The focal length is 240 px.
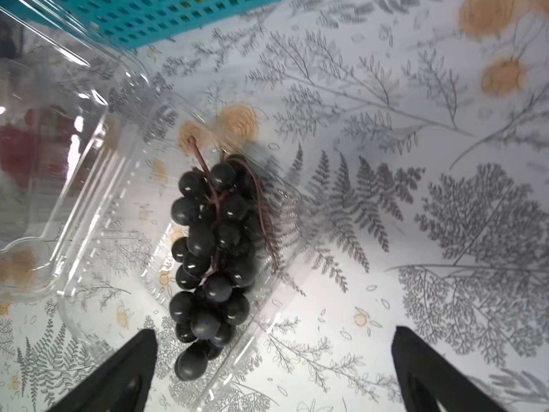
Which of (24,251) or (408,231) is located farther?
(24,251)

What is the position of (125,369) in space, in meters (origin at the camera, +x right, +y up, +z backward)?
(-0.049, -0.050, -0.078)

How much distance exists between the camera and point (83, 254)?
0.797ft

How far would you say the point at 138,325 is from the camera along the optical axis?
0.220 m

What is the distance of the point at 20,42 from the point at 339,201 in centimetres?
40.5

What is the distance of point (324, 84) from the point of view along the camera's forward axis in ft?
0.579

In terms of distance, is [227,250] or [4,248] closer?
[227,250]

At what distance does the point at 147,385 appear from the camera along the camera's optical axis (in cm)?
9.2

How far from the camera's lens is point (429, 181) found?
0.509 feet

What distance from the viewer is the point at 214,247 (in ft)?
0.528

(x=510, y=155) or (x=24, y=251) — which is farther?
(x=24, y=251)

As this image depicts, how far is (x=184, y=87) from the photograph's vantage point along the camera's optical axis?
0.212 m

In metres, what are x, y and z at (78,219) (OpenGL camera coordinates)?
(-0.203, -0.013, -0.246)

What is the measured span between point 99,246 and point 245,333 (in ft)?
0.550

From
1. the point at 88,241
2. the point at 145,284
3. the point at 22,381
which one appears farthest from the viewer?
the point at 22,381

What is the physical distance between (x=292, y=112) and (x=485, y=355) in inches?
7.43

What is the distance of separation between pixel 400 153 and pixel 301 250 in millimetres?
91

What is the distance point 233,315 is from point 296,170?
0.104m

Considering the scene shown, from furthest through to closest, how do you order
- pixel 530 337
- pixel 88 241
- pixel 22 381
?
pixel 22 381 → pixel 88 241 → pixel 530 337

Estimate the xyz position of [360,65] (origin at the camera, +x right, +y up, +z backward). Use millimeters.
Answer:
(60, 91, -169)

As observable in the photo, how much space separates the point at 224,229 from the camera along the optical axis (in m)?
0.161

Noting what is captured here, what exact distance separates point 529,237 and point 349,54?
153mm

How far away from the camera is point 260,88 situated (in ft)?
0.626
